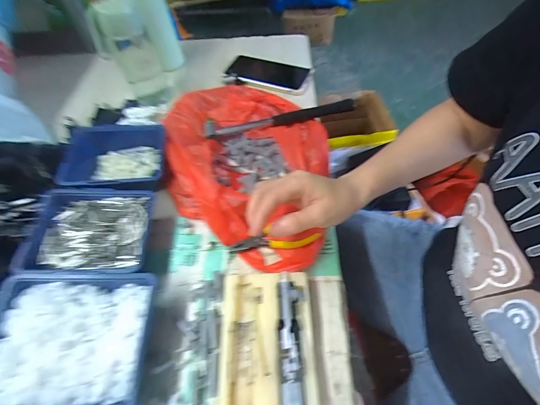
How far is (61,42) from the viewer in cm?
62.0

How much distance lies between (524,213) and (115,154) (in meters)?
0.48

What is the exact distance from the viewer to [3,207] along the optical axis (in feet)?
1.19

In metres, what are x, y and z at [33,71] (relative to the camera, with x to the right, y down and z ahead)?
(-0.512, -0.285, 0.621)

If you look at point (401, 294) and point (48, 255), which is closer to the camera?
point (48, 255)

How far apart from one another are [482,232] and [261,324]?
0.716 feet

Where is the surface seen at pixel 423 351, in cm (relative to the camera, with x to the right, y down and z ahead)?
(19.8, 19.3, 37.1)

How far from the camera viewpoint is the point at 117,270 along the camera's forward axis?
30.5cm

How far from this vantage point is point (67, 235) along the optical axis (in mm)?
329

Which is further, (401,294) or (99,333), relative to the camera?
(401,294)

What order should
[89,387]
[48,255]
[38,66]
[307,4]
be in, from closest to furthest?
1. [89,387]
2. [48,255]
3. [38,66]
4. [307,4]

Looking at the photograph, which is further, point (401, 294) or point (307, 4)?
point (307, 4)

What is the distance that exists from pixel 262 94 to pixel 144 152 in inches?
8.39

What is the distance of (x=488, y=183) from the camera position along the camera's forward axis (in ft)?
0.78

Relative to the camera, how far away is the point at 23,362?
25.0cm

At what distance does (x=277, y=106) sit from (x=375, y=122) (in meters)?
0.66

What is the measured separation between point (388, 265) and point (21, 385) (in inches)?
17.16

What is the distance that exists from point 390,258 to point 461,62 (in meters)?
0.27

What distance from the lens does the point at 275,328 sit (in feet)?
0.94

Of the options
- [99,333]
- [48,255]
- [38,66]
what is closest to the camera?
[99,333]

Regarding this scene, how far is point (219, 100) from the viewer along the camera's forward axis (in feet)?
1.52

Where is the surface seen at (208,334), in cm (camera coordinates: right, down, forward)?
(-6.4, 13.8, 29.8)

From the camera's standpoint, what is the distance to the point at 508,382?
252 millimetres
